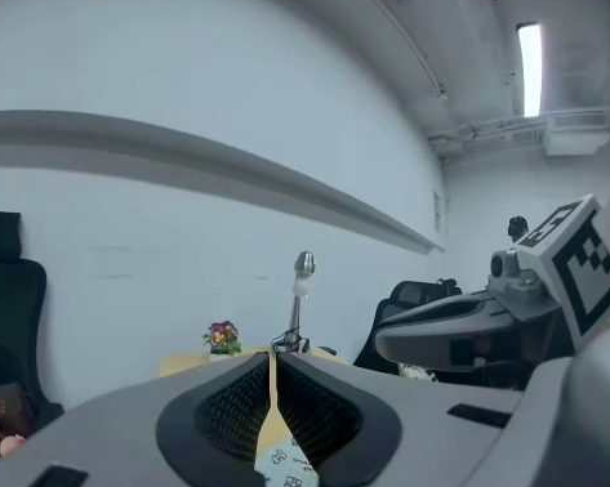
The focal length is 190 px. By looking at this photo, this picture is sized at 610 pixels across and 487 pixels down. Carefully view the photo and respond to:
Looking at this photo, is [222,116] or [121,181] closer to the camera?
[121,181]

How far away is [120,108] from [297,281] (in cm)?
81.1

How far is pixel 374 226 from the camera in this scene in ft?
5.402

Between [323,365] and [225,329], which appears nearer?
[323,365]

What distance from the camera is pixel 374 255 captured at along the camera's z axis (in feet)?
5.402

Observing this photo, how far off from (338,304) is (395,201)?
100.5cm

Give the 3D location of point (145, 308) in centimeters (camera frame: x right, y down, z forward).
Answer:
(-59.5, 24.3, 55.7)

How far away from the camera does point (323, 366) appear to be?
0.276 feet

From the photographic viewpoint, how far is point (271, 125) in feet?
2.635

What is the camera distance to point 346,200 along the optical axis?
1.243m

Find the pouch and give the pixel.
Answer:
(286,483)

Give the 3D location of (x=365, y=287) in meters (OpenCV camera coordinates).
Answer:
(0.494, 0.353, 1.542)

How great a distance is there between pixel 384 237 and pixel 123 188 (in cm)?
188.5

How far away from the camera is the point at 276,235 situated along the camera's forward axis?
38.65 inches

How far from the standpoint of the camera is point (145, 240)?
0.575 m

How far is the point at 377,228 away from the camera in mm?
1680

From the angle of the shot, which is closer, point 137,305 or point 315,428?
point 315,428

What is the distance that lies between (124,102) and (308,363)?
0.855 metres
